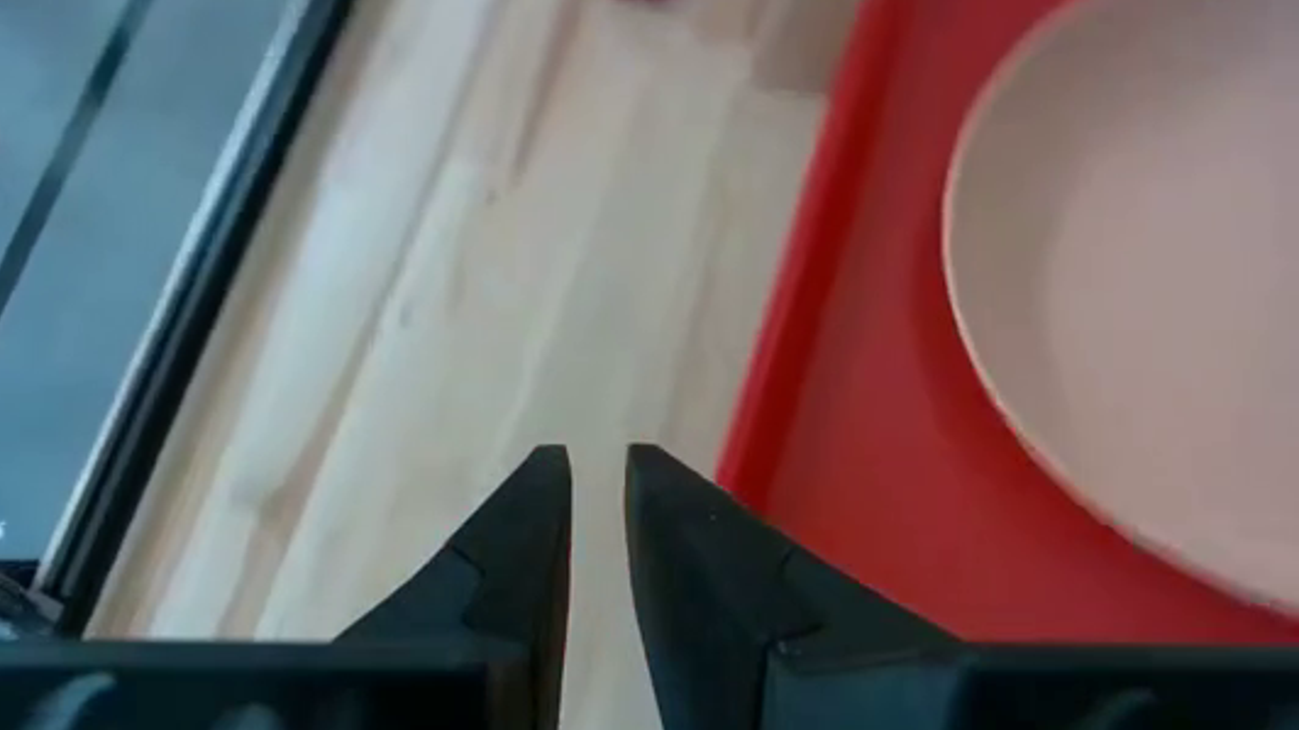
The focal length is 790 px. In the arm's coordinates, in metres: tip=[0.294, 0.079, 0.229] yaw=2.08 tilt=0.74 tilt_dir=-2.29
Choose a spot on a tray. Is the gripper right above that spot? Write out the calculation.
Tray: at (877, 462)
Going straight down, the gripper lands at: (733, 580)
Error right in the picture ≈ 0.062 m
Error up in the picture ≈ 0.045 m
Picture right, in the arm's axes = (cos(yaw), sin(yaw)) = (cos(2.08), sin(2.08)) = (-0.487, 0.873)
Picture up, in the arm's axes = (-sin(yaw), cos(yaw)) = (-0.873, -0.487)
Move = error right · picture right + error up · picture up = 0.062 · (-0.487, 0.873) + 0.045 · (-0.873, -0.487) = (-0.069, 0.032) m
New position = tip + move = (0.294, 0.079) + (-0.069, 0.032) = (0.225, 0.111) m
Length of the move = √((-0.069)² + 0.032²) = 0.076 m
Lined up (within 0.02 m)? 0.076 ≥ 0.02, so no
